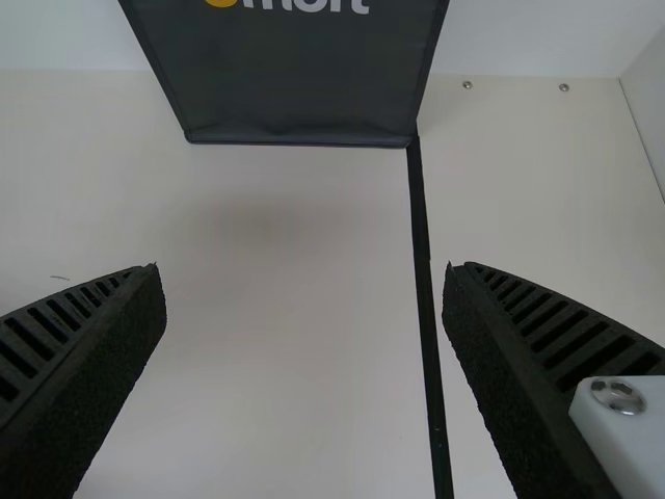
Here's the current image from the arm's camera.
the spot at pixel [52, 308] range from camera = 88 mm.
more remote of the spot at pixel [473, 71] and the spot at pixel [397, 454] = The spot at pixel [473, 71].
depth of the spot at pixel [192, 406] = 399 mm.
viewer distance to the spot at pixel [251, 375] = 413 mm.
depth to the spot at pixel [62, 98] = 561 mm.
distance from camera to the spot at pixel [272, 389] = 408 mm.
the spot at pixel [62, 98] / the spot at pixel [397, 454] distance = 621 mm.
